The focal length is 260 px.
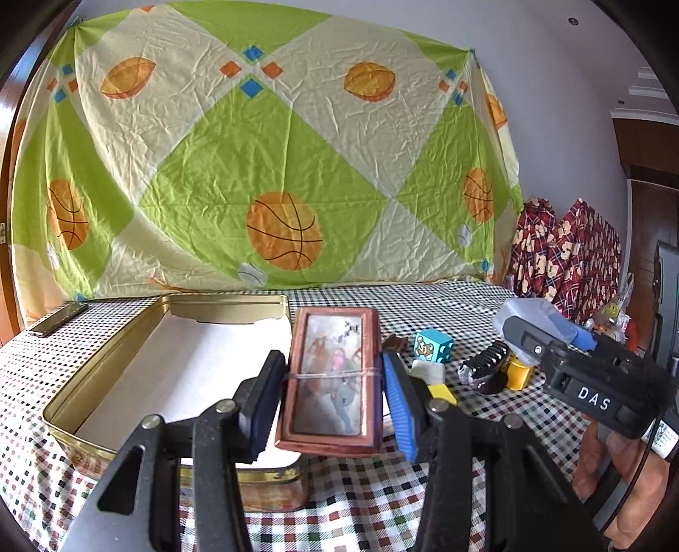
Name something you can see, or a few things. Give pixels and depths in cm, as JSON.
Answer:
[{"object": "open gold tin", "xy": [127, 335], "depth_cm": 22.8}]

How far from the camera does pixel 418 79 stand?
0.488 m

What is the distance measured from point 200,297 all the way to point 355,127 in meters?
0.458

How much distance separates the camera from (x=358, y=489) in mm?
133

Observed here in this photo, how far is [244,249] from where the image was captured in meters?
0.487

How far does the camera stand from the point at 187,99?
350mm

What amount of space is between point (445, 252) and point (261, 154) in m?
0.507

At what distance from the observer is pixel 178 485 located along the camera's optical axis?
0.174 ft

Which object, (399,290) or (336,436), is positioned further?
(399,290)

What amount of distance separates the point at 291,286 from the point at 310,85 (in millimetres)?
449

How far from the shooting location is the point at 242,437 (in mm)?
68

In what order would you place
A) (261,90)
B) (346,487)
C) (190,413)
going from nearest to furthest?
1. (346,487)
2. (190,413)
3. (261,90)

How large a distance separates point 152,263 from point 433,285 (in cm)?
66.0

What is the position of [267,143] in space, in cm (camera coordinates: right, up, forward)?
(-12.7, 28.6, 43.7)

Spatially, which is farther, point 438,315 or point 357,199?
point 357,199

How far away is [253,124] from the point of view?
41.6 cm

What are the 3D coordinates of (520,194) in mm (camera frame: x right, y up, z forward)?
(642, 329, 670)

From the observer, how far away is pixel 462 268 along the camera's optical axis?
2.183ft
